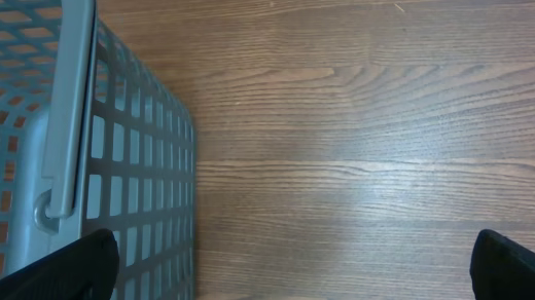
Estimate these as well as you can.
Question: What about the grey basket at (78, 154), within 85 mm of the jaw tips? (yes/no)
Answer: no

